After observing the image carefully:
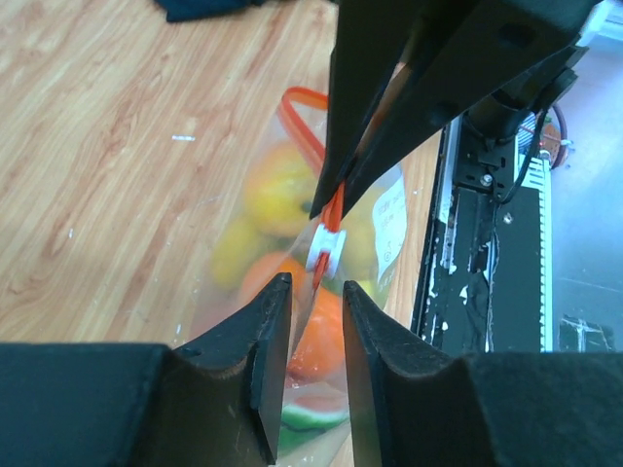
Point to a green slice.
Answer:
(313, 416)

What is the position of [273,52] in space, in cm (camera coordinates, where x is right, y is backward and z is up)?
(-6.0, -50.9, 24.9)

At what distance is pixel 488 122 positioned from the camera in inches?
17.42

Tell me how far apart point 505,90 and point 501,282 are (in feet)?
0.654

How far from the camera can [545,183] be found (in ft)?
1.491

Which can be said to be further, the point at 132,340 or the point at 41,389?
the point at 132,340

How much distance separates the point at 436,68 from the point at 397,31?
0.014 metres

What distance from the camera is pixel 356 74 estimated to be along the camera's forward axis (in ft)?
0.356

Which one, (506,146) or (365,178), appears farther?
(506,146)

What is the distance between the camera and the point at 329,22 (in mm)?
544

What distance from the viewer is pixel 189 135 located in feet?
1.443

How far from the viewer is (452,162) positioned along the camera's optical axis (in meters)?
0.454

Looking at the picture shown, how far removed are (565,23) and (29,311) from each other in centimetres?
42.6

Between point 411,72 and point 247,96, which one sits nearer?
point 411,72

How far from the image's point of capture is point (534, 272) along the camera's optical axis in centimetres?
40.2

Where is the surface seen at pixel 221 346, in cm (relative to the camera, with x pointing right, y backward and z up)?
(-2.0, -7.8, -2.2)

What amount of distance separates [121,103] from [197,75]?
9.8 centimetres

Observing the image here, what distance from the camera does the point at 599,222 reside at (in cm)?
43.7
